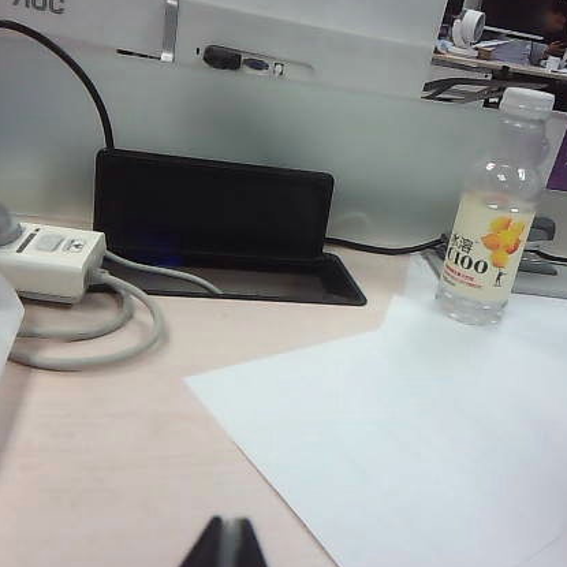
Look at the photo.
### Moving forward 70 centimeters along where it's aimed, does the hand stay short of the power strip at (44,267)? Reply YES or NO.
NO

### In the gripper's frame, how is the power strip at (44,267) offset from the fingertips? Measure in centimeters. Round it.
Left 17 centimeters, down 13 centimeters, forward 34 centimeters

